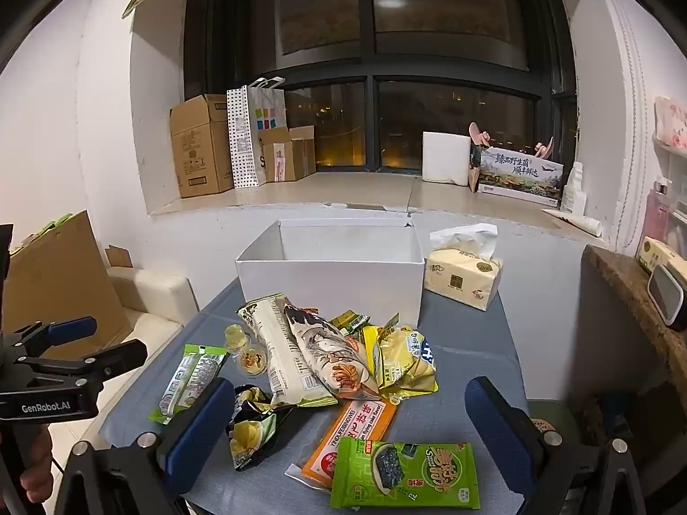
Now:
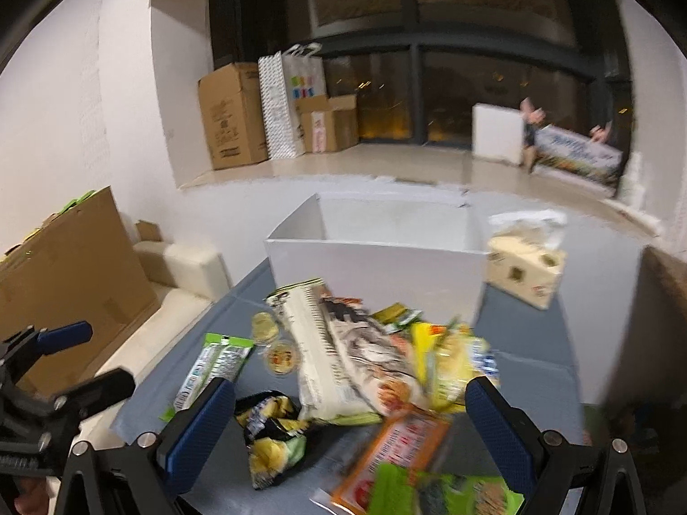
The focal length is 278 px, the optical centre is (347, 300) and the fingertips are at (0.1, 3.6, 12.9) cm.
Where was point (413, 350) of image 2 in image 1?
[364, 348]
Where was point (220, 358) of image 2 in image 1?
[199, 364]
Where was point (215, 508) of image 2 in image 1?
[202, 493]
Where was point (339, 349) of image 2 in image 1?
[300, 345]
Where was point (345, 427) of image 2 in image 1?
[308, 409]
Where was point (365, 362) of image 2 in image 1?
[321, 352]
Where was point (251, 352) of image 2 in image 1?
[225, 359]
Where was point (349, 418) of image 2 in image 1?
[311, 402]
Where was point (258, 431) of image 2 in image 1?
[236, 414]
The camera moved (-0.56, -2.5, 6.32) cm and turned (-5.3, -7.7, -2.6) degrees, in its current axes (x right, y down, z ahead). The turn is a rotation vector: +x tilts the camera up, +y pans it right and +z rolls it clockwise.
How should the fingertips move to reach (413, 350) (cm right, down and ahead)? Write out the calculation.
Match in image 1: (364, 348)
Lens distortion: small
Without the rotation = (364, 348) rotated by (5.3, 7.7, 2.6) degrees = (400, 324)
Disparity in y = 324 − 350 = -26 px
Pixels from centre = 324 − 300 = 24 px
Depth = (focal length × move down − pixels from centre × move ahead) / disparity = (278 × (-2.5) − 24 × 6.32) / (-26) = (-695 − 151.68) / (-26) = -846.68 / (-26) = 32.6 cm
Right of the camera ≈ 8.1 cm
Down from the camera ≈ 6.1 cm
From the fingertips = (right, down, depth) − fingertips = (8.1, 6.1, 32.6) − (0.1, 3.6, 12.9) = (8.0, 2.5, 19.7) cm
Between the fingers? no
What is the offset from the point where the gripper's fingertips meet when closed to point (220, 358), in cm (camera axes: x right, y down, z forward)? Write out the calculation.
Match in image 1: (199, 364)
Lens distortion: too large to triangulate
Depth ≈ 33.3 cm
Right of the camera ≈ -16.6 cm
Down from the camera ≈ 7.7 cm
From the fingertips = (right, down, depth) − fingertips = (-16.6, 7.7, 33.3) − (0.1, 3.6, 12.9) = (-16.7, 4.1, 20.4) cm
Between the fingers? no
